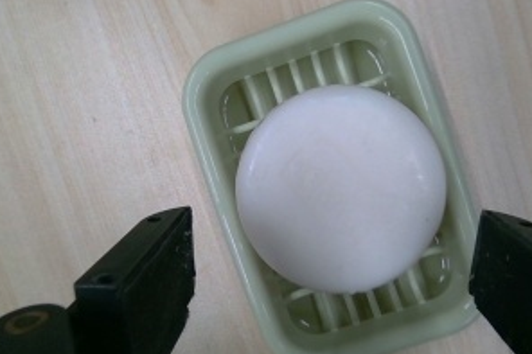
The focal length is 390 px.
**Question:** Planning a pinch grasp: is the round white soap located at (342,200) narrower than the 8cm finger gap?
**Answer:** yes

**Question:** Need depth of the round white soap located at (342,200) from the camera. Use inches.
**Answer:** 4.4in

